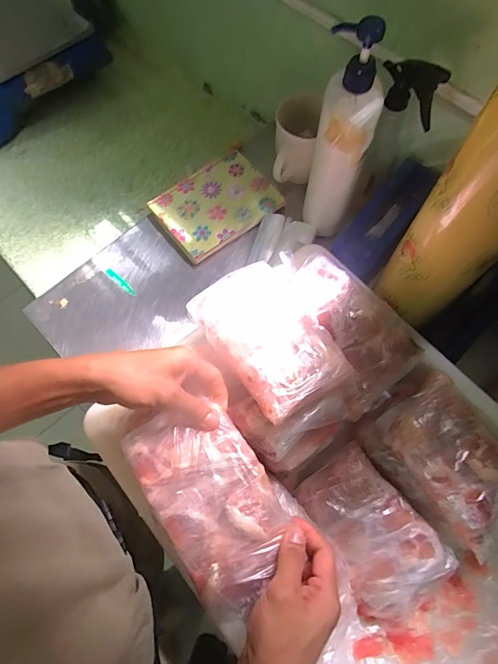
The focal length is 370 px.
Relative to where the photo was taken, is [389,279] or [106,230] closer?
[389,279]

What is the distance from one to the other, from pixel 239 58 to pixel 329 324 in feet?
2.292

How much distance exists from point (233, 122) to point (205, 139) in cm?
7.2

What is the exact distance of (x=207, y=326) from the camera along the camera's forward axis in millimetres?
441

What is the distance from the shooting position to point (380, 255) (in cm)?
57.2

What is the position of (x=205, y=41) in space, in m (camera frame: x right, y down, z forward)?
(-0.092, -0.611, 0.799)

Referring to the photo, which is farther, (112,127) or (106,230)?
(112,127)

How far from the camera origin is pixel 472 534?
0.420m

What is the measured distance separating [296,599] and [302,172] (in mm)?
632

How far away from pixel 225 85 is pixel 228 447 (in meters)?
0.839

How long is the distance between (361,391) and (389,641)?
11.70 inches

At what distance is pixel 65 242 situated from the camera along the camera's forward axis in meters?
0.705

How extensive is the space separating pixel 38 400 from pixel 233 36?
0.822 meters

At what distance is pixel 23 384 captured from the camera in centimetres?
33.7

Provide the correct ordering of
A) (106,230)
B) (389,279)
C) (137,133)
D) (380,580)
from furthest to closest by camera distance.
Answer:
(137,133) > (106,230) > (389,279) > (380,580)

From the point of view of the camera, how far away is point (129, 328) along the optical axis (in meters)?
0.597

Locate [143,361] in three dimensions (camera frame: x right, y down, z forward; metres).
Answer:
(-0.104, 0.029, 0.365)

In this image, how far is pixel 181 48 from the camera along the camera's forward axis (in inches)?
32.22

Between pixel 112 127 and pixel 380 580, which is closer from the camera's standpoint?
pixel 380 580

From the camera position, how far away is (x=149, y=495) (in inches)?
14.50

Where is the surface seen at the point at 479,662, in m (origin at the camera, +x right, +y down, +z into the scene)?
(0.264, 0.379, 0.424)

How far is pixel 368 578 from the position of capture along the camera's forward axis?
0.428 meters

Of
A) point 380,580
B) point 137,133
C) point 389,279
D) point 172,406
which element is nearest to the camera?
point 172,406
